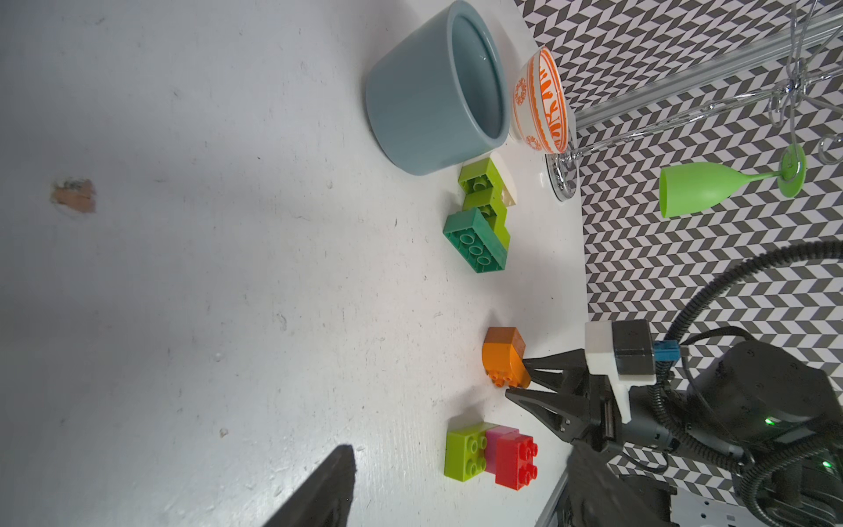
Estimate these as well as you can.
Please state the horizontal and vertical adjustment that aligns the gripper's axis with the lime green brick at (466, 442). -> Right 1.6 cm, down 13.1 cm.
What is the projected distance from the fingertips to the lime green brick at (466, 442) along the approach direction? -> 10.0 cm.
